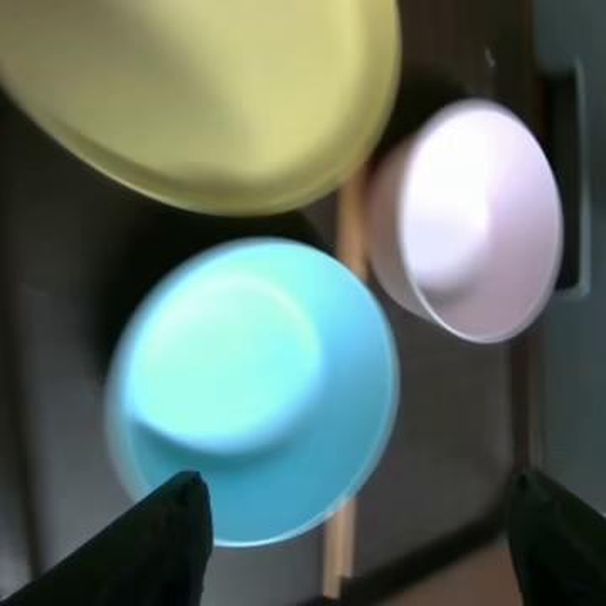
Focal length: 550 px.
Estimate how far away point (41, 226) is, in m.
0.208
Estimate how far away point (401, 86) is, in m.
0.305
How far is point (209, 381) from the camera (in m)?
0.248
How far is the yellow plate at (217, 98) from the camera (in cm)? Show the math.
Real span ~ 15.8 cm
Edges: (26, 107), (389, 107)
Apparent span = 389 - 26 = 363 px
Depth = focal length * real span / apparent span = 550 * 15.8 / 363 = 23.9 cm
